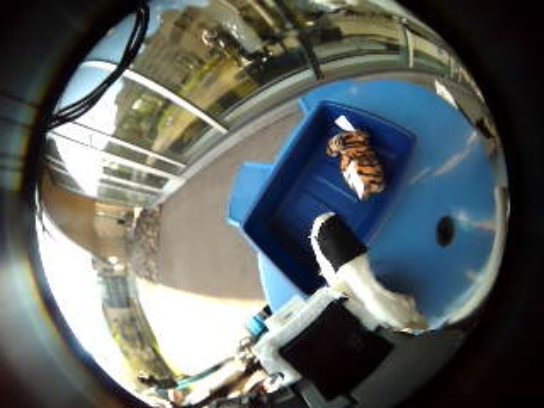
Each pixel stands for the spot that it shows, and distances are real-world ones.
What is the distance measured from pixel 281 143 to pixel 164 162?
79.36 inches

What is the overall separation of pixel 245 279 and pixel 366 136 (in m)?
1.48

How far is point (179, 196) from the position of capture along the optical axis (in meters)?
2.38

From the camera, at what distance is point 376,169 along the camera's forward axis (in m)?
0.20

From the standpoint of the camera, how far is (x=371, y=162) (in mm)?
209

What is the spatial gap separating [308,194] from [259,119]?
1.41 meters

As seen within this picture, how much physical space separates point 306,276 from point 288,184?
0.762 feet

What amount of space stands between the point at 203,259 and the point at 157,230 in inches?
105.62

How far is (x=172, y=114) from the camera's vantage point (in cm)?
110.5

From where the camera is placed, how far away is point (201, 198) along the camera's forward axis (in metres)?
1.88

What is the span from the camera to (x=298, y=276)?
24.9 cm

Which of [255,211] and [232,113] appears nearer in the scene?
[255,211]

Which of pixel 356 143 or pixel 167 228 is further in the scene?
pixel 167 228

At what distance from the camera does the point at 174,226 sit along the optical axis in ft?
7.56

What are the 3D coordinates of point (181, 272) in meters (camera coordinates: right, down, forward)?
(-1.703, 1.378, 1.938)

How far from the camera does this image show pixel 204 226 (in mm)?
1706

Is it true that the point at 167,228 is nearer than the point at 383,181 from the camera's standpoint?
No

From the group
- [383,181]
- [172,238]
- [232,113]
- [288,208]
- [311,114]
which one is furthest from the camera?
[172,238]

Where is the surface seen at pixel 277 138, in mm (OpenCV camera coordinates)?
(86, -694, 1346)

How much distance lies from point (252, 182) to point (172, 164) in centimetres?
196.5

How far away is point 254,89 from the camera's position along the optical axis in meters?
1.15

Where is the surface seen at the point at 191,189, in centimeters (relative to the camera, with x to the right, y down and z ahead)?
(-143.9, -20.7, 212.0)

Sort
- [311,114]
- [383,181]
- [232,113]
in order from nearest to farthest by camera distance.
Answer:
[383,181] < [311,114] < [232,113]
